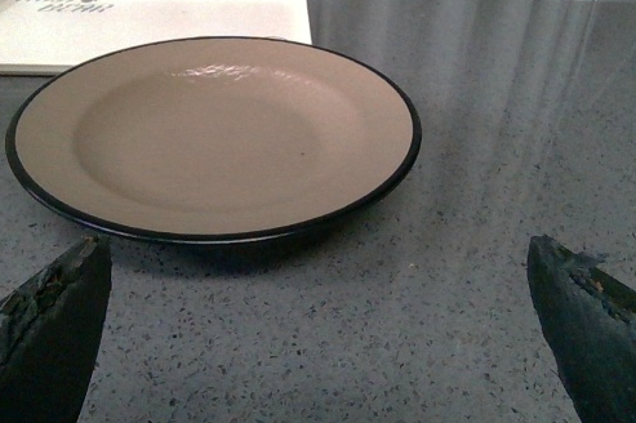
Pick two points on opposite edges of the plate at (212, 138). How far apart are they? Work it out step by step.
True size ~ 21.1 cm
Edge pixels: (7, 140), (419, 140)
Size in pixels = 419 - 7 = 412 px
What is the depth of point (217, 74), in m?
0.37
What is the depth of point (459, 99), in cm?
41.6
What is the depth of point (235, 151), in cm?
31.3
